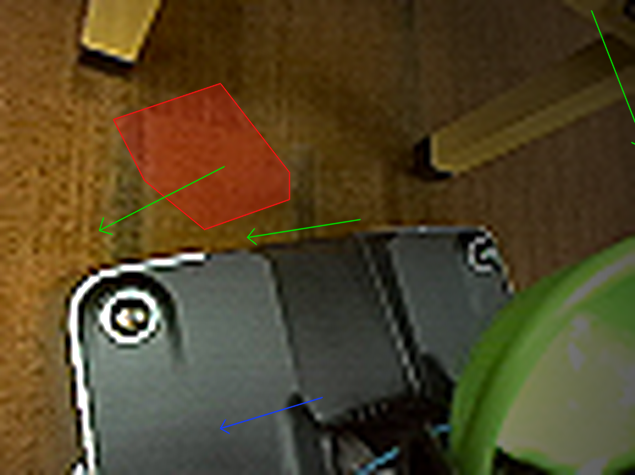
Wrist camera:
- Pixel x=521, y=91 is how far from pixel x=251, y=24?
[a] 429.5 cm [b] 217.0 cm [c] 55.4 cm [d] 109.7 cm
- [c] 55.4 cm
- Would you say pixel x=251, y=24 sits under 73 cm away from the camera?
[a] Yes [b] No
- [b] No
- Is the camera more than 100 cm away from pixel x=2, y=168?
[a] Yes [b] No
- [b] No
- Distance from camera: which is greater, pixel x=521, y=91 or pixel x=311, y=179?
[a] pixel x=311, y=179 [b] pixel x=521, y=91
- [a] pixel x=311, y=179
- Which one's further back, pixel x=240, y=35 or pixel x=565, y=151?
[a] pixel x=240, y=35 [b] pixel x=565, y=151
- [b] pixel x=565, y=151
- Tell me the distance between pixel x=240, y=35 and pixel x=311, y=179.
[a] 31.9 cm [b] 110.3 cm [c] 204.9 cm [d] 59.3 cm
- [a] 31.9 cm
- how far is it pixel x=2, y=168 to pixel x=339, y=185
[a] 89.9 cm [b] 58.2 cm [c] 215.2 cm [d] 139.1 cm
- [b] 58.2 cm
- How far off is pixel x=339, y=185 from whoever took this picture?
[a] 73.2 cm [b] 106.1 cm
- [b] 106.1 cm
